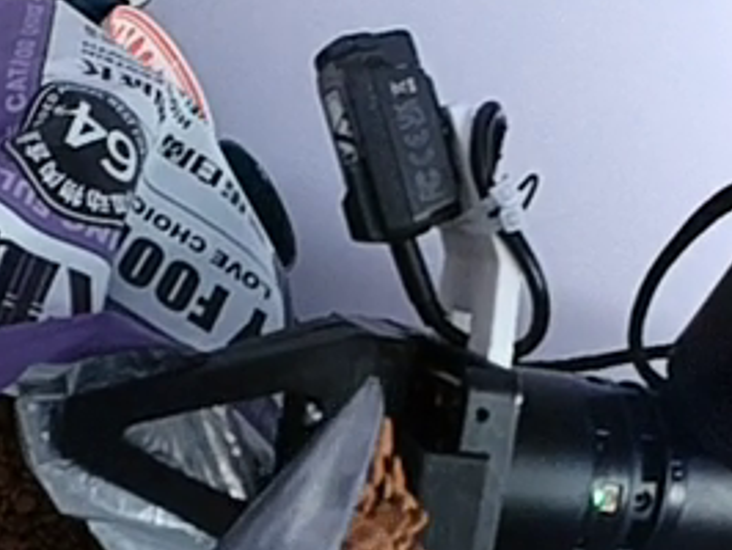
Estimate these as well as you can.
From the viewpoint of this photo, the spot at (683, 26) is 692 mm away.
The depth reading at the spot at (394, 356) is 229 mm.
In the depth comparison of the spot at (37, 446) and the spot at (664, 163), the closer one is the spot at (37, 446).
